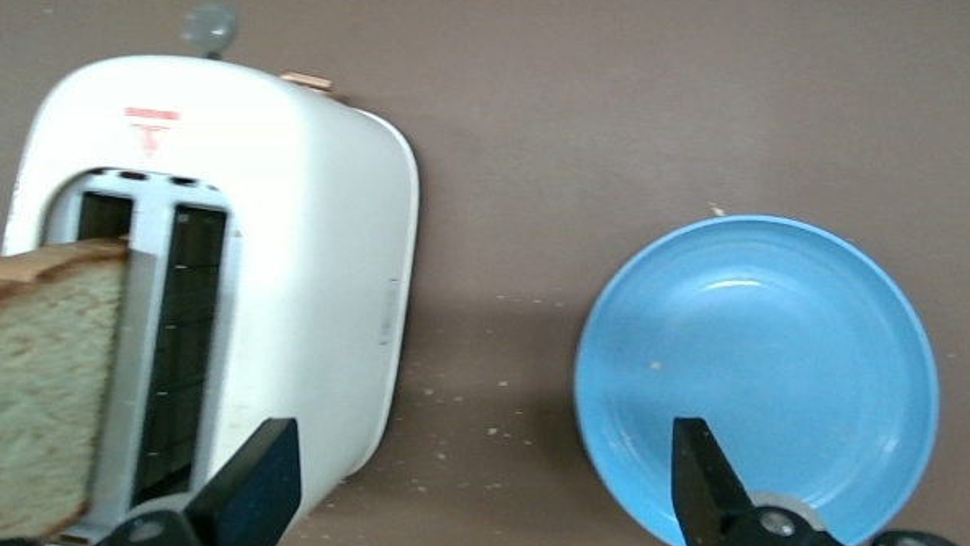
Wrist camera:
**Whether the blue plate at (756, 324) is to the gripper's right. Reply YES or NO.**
YES

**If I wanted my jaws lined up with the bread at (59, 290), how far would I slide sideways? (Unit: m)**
0.157 meters to the left

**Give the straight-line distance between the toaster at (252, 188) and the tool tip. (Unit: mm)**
~145 millimeters

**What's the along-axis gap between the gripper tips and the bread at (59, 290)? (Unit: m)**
~0.062 meters

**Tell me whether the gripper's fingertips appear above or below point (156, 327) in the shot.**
below

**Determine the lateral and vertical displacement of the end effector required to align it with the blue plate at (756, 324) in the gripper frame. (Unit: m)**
0.146 meters to the right and 0.035 meters down

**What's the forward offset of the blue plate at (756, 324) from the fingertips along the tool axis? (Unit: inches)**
~8.2 inches

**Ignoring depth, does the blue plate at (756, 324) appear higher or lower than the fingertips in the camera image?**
higher

